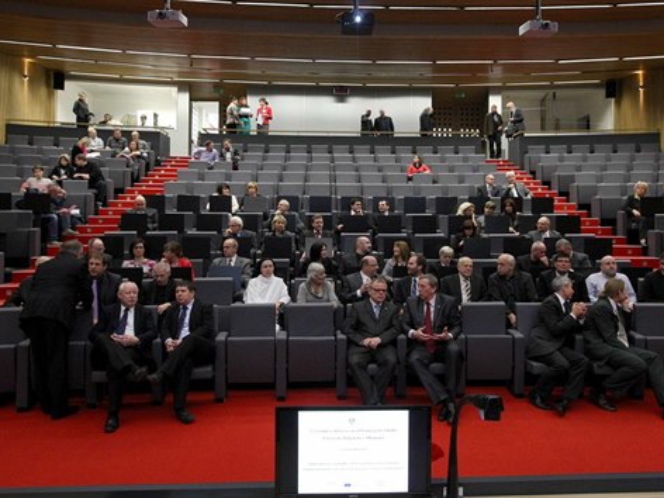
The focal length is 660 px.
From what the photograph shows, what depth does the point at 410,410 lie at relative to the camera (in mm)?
1953

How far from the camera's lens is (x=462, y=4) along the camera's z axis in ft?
30.4

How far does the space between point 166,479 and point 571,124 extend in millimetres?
15949

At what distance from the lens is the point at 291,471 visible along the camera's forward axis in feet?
6.37

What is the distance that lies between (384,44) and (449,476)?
984cm

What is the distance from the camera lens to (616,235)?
8.26m

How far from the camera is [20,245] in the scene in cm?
694

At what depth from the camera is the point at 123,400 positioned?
463cm

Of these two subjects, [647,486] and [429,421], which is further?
[647,486]

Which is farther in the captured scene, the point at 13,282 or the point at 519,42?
the point at 519,42

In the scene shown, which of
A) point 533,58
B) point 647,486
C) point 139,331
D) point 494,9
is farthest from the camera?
point 533,58

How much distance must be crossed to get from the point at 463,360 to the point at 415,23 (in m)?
7.14

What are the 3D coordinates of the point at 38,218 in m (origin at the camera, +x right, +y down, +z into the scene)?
(-3.31, -0.34, 7.50)

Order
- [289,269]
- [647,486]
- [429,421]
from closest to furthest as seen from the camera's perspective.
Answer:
[429,421], [647,486], [289,269]

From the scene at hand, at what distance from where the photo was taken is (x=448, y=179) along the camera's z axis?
1011cm

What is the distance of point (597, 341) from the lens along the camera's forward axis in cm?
449

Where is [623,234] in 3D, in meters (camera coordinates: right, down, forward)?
(3.63, -0.18, 8.05)

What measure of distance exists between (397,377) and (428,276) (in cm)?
74

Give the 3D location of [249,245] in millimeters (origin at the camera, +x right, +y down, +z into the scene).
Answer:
(-839, -36, 6728)

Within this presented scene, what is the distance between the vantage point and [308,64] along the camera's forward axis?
12777 mm

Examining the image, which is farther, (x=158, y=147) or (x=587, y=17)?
(x=158, y=147)

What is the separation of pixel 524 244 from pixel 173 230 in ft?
12.7

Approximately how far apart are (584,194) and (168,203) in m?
5.81
